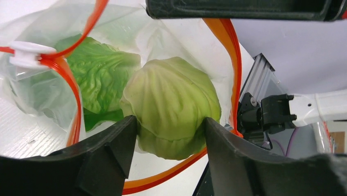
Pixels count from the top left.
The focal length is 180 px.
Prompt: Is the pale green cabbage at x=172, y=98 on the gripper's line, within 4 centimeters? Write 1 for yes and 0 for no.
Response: 1

